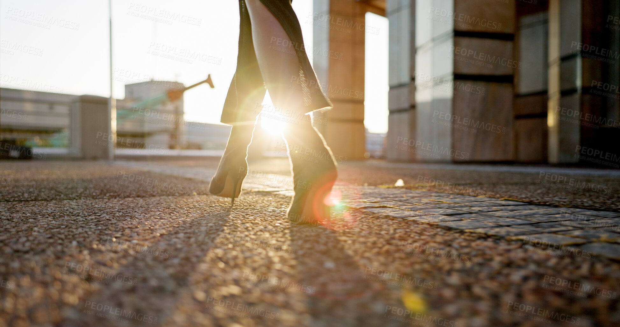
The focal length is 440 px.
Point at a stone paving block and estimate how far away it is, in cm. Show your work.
Position in the image: (550, 239)
Edges: (511, 238), (586, 241)
Apparent size = √((586 - 511)² + (241 - 238)²) = 75 px
Physical size ≈ 15.8 cm
Depth = focal length × physical size / apparent size = 440 × 15.8 / 75 = 92.7 cm
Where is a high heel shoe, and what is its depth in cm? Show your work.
Position in the image: (311, 179)
Edges: (309, 223), (312, 128)
Apparent size = √((312 - 309)² + (223 - 128)²) = 95 px
Physical size ≈ 24.3 cm
Depth = focal length × physical size / apparent size = 440 × 24.3 / 95 = 112.5 cm
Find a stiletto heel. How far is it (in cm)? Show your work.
Position in the image: (232, 165)
Edges: (222, 196), (244, 126)
Apparent size = √((244 - 222)² + (196 - 126)²) = 73 px
Physical size ≈ 23.6 cm
Depth = focal length × physical size / apparent size = 440 × 23.6 / 73 = 142.2 cm
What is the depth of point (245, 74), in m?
1.381
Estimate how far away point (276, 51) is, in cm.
118.1
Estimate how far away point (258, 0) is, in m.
1.171
